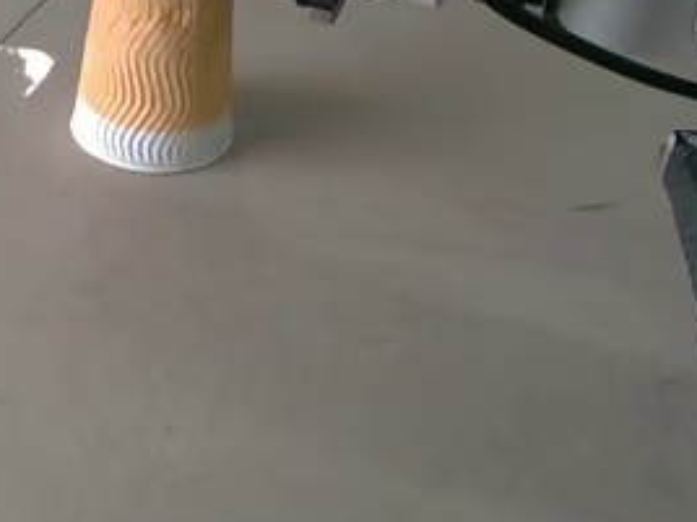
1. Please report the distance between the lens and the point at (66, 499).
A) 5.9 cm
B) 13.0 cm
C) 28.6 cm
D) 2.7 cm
C)
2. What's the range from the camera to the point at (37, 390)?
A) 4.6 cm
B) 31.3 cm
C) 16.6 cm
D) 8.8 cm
B)
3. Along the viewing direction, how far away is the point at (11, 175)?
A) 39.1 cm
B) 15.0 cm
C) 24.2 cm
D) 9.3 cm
A)
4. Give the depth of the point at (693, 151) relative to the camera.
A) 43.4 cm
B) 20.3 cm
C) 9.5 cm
C)
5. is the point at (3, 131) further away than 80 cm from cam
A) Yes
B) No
B)
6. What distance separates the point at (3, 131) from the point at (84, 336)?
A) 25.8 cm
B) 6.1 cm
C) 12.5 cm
C)
